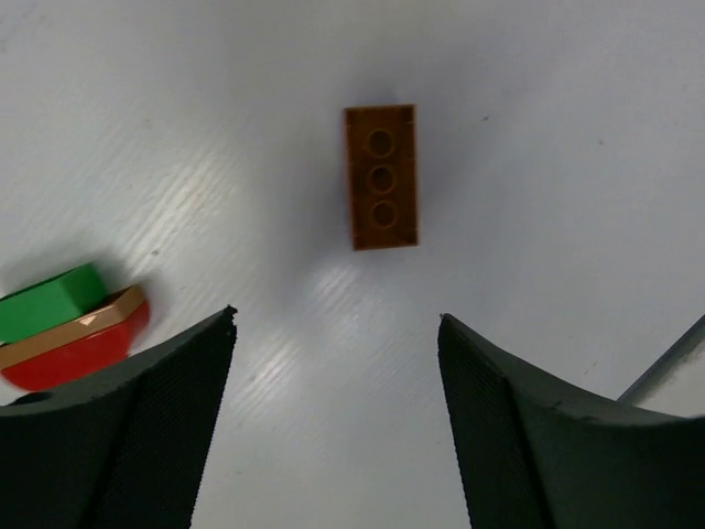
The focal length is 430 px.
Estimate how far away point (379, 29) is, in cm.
20.6
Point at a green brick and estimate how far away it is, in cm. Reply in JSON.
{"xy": [62, 298], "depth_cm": 19.2}
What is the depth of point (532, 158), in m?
0.231
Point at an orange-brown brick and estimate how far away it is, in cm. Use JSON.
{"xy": [380, 132], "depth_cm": 19.2}
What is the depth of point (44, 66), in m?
0.195
